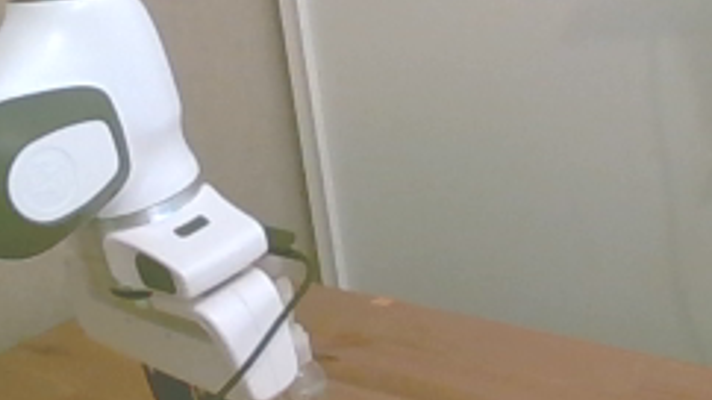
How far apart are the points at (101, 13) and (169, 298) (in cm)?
17.0
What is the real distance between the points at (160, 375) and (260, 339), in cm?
13.0
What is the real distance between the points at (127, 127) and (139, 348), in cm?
17.4
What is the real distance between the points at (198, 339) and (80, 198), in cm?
12.8
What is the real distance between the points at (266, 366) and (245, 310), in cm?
3.6
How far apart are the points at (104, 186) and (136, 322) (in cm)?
14.9
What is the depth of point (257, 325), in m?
0.67
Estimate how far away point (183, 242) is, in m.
0.67
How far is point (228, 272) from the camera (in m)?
0.66
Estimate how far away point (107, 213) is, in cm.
67.4
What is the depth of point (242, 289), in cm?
67.1
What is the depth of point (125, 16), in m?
0.66
